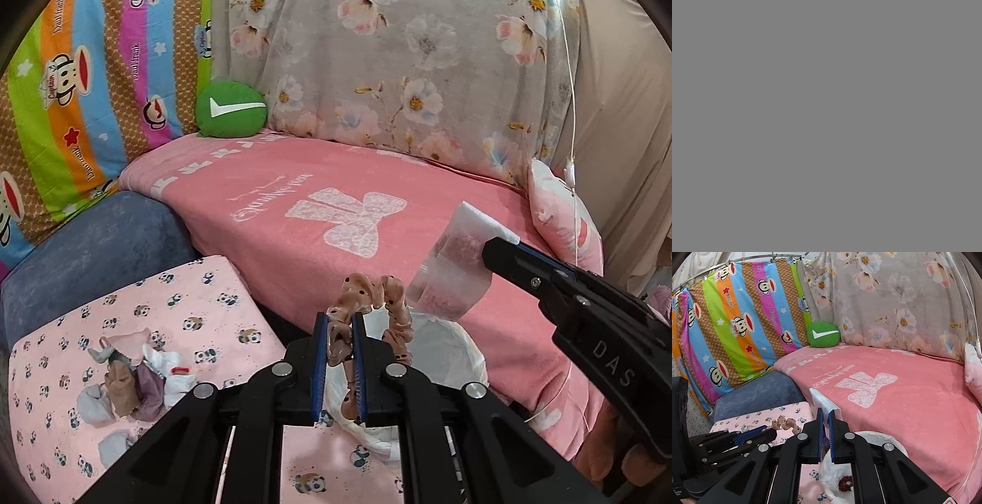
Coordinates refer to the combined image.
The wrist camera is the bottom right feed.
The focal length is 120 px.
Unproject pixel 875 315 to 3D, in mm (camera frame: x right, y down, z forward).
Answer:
(374, -486, 825)

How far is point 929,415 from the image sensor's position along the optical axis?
303mm

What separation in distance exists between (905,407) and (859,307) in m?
0.859

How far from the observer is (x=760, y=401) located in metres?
0.751

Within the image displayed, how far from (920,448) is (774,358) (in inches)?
49.15

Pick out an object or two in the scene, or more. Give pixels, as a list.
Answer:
- clear packet (823, 404)

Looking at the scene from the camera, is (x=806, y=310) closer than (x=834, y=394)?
No

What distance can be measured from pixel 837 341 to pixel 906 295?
2.779ft

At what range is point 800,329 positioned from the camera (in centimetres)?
123.1

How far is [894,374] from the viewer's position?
57.4 centimetres

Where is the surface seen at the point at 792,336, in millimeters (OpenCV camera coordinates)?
(-349, -421, 1180)

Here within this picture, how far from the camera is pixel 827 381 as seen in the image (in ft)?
2.116

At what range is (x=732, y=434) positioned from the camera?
4.87 inches

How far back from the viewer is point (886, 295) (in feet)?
2.170

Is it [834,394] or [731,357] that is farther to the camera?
[731,357]

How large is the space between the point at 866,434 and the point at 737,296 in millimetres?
1261

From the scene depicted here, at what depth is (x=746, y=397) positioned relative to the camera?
77.6 centimetres

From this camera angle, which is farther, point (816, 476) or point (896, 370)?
point (896, 370)
